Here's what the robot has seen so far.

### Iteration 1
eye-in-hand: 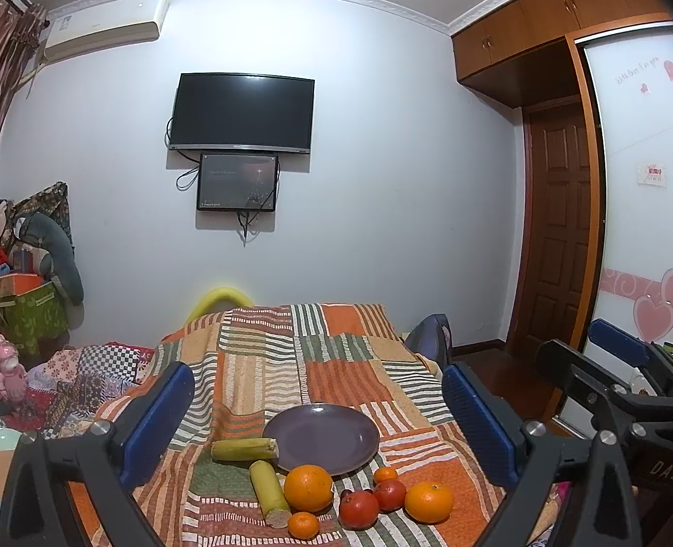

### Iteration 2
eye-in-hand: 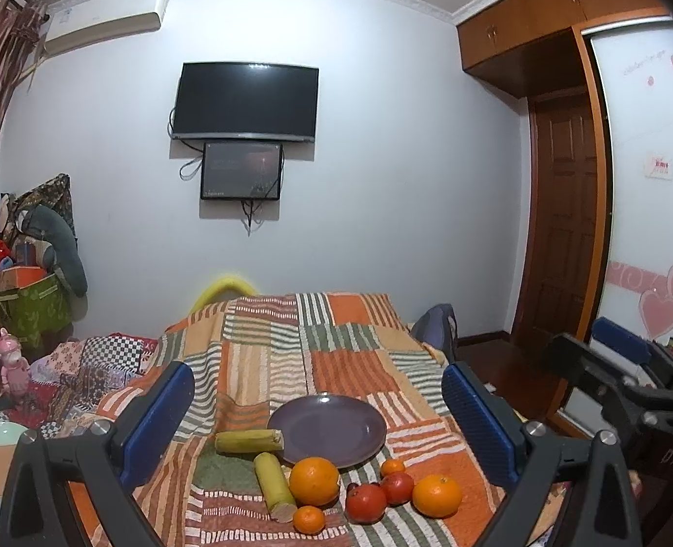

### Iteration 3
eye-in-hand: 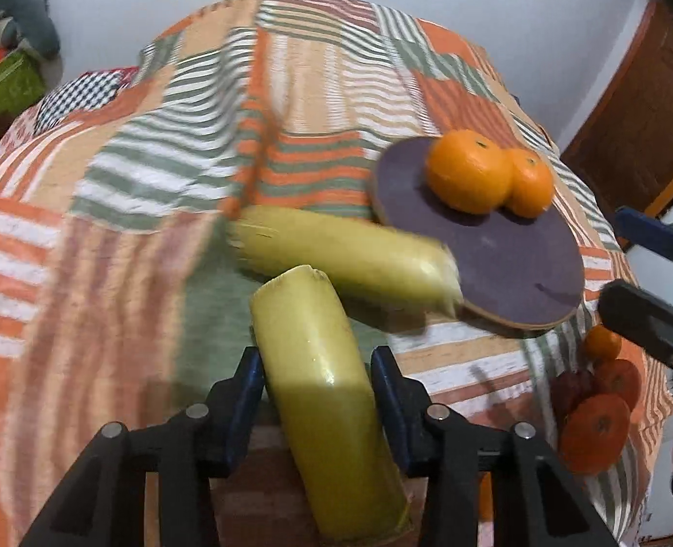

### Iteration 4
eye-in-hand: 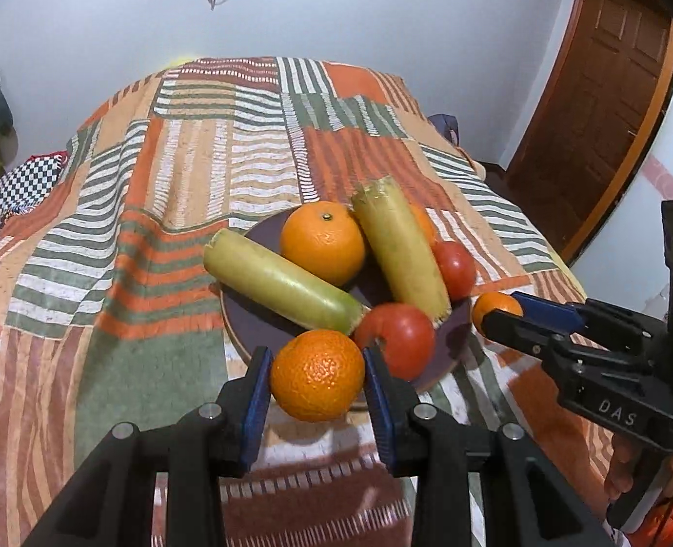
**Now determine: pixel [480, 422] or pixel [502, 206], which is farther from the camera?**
pixel [502, 206]

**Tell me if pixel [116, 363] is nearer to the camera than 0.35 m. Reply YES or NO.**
YES

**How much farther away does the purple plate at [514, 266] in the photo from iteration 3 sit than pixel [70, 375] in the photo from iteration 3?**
0.09 m

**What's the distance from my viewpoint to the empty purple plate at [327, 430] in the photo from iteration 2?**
0.45 m

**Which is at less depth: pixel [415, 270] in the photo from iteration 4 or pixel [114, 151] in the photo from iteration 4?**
pixel [415, 270] in the photo from iteration 4

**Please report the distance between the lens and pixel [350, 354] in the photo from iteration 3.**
0.10 m

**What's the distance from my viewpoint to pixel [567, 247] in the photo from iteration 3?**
0.21 m

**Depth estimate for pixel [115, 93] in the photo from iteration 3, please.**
0.43 m

